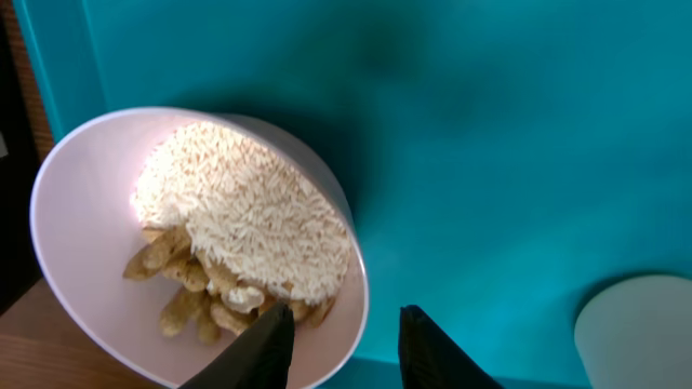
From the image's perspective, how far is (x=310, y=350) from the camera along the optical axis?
0.14m

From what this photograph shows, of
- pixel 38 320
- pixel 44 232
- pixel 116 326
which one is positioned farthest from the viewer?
pixel 38 320

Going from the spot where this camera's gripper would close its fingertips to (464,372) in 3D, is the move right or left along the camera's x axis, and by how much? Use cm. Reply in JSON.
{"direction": "right", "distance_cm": 2.1}

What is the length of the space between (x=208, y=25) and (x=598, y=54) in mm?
138

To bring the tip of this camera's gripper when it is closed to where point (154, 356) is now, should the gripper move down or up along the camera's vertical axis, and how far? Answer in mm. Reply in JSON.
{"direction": "down", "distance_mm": 34}

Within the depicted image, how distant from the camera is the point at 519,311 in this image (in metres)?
0.16

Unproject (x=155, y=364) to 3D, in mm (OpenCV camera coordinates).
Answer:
(-81, 71, 146)

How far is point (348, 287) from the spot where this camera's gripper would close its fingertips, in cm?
4.6

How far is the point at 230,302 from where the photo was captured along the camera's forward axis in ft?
0.51

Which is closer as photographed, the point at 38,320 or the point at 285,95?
the point at 285,95

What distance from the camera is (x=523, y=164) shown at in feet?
0.44

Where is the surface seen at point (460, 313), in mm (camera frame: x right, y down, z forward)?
(54, 57, 169)

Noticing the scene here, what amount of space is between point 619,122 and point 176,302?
19.2cm

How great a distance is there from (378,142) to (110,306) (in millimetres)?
130

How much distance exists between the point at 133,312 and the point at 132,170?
0.06 m

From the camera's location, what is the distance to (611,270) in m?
0.15

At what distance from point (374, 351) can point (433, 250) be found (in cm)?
7.0

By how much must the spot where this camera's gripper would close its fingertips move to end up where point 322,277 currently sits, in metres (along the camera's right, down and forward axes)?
(-0.009, 0.000, 0.049)

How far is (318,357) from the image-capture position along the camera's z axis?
0.14 m

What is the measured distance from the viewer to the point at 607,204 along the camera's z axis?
0.14 metres

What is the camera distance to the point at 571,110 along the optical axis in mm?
125

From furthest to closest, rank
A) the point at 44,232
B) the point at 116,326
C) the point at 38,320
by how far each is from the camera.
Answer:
the point at 38,320, the point at 116,326, the point at 44,232

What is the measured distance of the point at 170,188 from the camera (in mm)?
144

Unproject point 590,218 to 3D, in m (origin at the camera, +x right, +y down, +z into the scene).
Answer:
(0.098, 0.009, 0.140)

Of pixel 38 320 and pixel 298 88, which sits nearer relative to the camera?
pixel 298 88

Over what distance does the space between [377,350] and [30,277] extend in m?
0.18
